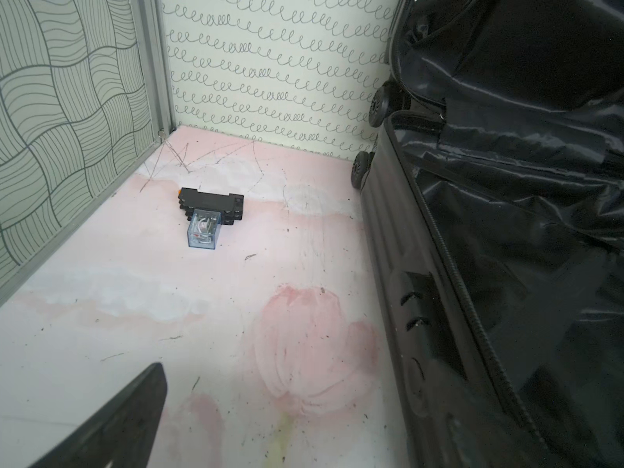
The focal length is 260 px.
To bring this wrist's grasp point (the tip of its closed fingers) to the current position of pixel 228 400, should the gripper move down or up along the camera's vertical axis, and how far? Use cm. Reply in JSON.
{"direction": "down", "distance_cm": 6.0}

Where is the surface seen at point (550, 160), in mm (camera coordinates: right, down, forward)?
(299, -87, 347)

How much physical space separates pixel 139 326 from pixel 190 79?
39.5 centimetres

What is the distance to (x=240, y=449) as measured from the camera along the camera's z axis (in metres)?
0.17

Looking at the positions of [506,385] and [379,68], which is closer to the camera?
[506,385]

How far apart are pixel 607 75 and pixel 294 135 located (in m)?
0.42

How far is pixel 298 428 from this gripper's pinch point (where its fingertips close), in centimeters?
11.3

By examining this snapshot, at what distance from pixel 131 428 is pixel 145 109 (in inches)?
18.51

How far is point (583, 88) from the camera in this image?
0.35 meters

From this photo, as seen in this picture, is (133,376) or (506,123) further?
(506,123)

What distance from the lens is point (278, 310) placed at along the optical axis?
0.784 feet

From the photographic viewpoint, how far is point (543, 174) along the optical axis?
0.35 m

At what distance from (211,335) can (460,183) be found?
339 millimetres

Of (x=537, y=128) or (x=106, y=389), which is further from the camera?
(x=537, y=128)

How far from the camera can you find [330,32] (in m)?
0.39

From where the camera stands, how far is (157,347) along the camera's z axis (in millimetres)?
195

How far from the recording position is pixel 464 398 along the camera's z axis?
7.9cm

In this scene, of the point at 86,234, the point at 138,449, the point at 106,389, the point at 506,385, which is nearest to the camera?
the point at 138,449

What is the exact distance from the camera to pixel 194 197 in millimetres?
288

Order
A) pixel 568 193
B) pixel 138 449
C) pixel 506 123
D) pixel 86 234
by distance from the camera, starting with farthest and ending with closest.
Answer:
pixel 568 193, pixel 506 123, pixel 86 234, pixel 138 449

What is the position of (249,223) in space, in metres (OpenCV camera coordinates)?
(-0.076, -0.012, 0.311)

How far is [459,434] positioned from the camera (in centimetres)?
8.5

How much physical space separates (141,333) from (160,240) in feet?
0.32

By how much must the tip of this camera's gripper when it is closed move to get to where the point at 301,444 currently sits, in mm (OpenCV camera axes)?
(-2, 81, 79)

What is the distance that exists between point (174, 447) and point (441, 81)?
0.47m

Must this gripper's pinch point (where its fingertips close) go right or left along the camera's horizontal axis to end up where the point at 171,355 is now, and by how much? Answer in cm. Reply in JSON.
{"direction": "left", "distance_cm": 10.1}

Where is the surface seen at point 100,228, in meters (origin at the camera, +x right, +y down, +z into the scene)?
(-0.225, -0.006, 0.265)
